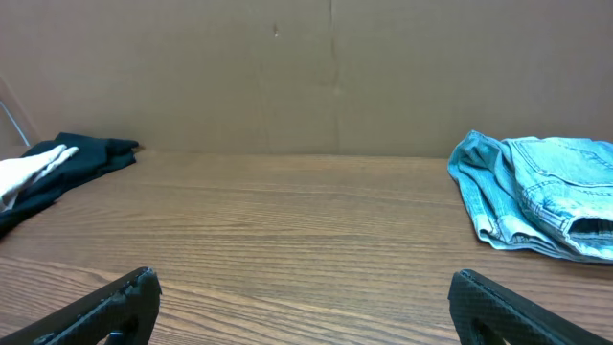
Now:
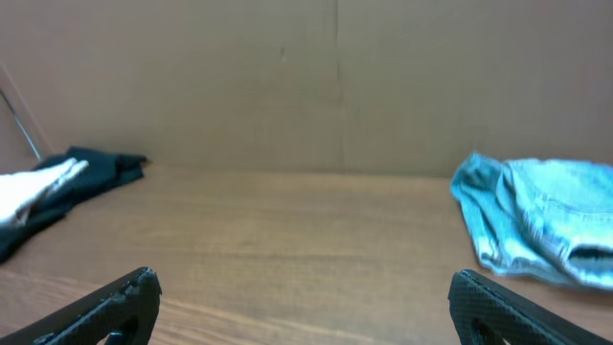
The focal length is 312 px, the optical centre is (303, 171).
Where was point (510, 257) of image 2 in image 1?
[510, 233]
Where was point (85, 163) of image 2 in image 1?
[75, 149]
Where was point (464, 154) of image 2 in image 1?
[461, 134]
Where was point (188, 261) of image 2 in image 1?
[180, 243]
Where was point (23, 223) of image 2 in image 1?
[10, 209]
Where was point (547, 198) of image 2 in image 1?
[547, 175]
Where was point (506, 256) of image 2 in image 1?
[505, 232]
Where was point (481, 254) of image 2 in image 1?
[480, 231]
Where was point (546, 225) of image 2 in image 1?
[546, 200]
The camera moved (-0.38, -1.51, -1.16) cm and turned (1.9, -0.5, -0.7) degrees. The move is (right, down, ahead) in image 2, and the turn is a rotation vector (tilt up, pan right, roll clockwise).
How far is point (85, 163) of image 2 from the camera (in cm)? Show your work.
Match in image 1: (75, 149)
Lens distortion: small
Corrected for the turn = (75, 149) rotated by (-1.9, 0.5, 0.7) degrees = (80, 157)
Disparity in y = 157 - 163 = -6 px, too small to triangulate
Depth ≈ 69.1 cm
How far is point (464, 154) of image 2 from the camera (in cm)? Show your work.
Match in image 1: (461, 134)
Lens distortion: small
Corrected for the turn = (461, 134) rotated by (-1.9, 0.5, 0.7) degrees = (464, 146)
Disparity in y = 146 - 154 = -8 px, too small to triangulate
Depth ≈ 58.1 cm
